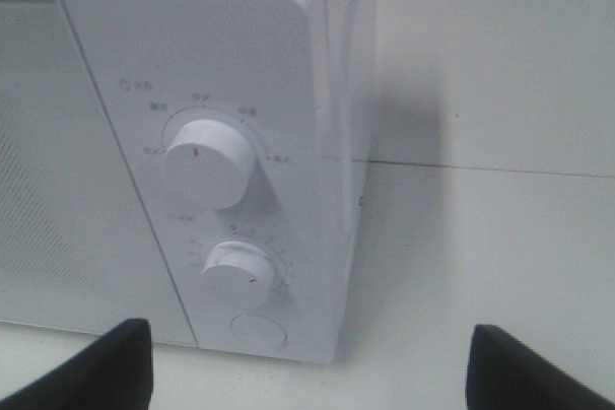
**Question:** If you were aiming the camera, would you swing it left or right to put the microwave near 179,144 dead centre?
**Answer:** left

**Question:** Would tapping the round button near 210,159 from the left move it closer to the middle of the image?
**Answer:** yes

